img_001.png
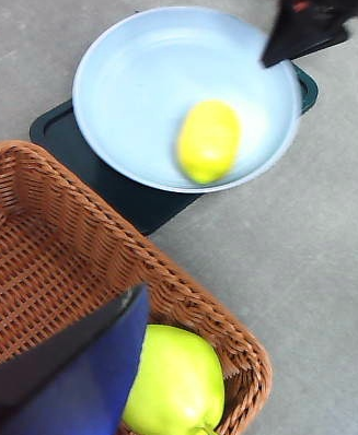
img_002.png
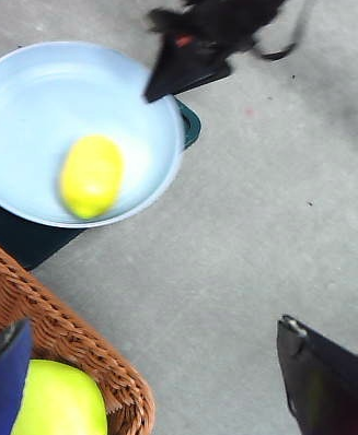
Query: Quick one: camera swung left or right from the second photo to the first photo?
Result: left
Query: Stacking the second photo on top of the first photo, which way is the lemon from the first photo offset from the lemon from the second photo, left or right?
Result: right
